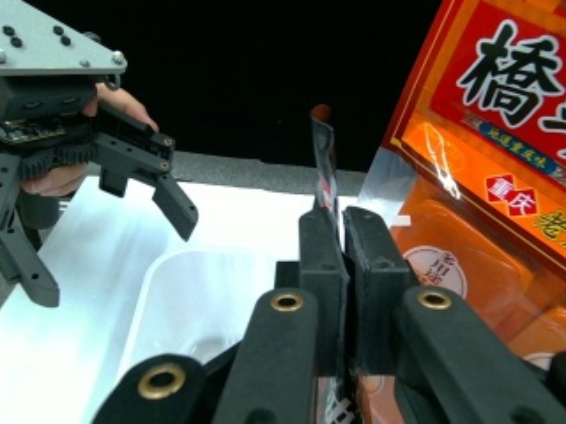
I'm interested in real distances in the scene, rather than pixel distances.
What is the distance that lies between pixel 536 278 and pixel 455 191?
0.047 meters

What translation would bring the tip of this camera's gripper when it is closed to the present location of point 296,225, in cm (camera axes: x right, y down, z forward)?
(-0.2, 0.6, 26.6)

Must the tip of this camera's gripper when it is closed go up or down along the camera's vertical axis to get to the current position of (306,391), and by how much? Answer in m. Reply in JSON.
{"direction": "down", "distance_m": 0.017}

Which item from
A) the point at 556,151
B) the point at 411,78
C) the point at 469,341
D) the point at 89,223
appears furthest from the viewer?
the point at 89,223

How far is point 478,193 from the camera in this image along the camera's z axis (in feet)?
0.518

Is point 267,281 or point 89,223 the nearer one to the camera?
point 267,281

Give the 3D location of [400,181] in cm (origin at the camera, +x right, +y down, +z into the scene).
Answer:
(5.8, -1.5, 18.4)

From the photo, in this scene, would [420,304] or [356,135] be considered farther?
[356,135]

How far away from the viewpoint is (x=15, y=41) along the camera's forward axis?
0.626ft

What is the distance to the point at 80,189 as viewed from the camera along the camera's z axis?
39.5 centimetres

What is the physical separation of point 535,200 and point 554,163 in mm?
16

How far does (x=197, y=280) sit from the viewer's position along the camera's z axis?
0.791 ft

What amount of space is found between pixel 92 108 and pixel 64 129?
0.069ft

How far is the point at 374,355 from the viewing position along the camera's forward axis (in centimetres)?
8.0

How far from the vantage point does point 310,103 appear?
3.650 feet

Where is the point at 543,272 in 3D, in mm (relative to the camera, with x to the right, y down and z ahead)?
(104, 24, 146)

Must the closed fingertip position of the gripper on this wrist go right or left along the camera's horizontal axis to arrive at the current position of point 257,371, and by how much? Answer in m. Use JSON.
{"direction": "left", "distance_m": 0.019}

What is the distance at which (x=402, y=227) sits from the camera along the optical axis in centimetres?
18.5

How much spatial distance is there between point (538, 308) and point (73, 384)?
0.275m

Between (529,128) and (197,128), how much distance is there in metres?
1.132

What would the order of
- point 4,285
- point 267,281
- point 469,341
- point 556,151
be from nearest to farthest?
point 469,341 < point 556,151 < point 267,281 < point 4,285

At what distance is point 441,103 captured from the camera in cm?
16.0

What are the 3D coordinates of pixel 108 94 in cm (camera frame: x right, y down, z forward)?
(-11.4, -7.8, 26.0)

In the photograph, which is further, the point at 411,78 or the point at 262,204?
the point at 262,204

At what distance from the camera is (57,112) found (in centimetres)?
22.8

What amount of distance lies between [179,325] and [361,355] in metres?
0.194

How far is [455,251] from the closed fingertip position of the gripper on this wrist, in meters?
0.086
